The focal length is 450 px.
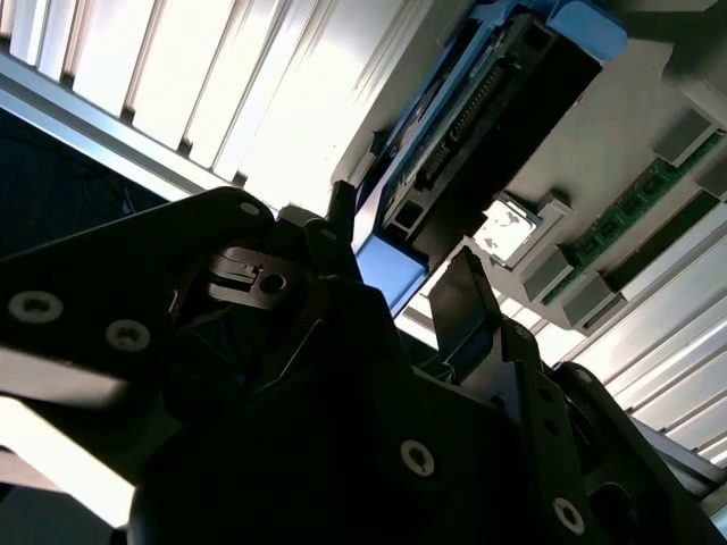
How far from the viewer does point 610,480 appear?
0.094 metres

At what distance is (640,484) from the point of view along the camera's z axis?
9.3 cm

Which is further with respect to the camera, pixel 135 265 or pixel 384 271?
pixel 384 271

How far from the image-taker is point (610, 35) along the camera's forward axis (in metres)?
0.095

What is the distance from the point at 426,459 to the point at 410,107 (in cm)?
21.5

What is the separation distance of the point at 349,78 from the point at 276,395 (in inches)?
9.06

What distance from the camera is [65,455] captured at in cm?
6.2

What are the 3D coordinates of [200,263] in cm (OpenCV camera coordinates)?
(-3.3, -0.1, 9.1)

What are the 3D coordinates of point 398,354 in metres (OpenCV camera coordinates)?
(0.007, 0.015, 0.082)

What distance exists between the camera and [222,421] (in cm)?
6.5

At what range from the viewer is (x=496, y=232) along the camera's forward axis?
0.283m

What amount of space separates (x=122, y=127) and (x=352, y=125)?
150 millimetres

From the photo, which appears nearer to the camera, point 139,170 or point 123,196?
point 139,170

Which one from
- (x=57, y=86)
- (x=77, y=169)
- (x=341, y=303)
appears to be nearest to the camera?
(x=341, y=303)

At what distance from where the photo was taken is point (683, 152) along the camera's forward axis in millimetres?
234

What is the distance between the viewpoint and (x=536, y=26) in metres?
0.104

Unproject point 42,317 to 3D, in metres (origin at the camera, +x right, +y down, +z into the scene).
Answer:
(-0.045, 0.007, 0.062)

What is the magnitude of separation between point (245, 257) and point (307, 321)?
0.020m

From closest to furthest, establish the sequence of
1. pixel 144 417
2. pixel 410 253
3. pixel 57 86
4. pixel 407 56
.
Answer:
pixel 144 417 < pixel 410 253 < pixel 407 56 < pixel 57 86

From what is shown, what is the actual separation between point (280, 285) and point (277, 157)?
0.661ft

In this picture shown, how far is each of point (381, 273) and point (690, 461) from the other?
419 mm

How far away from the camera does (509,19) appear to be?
4.73 inches

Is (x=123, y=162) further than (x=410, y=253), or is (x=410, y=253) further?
(x=123, y=162)
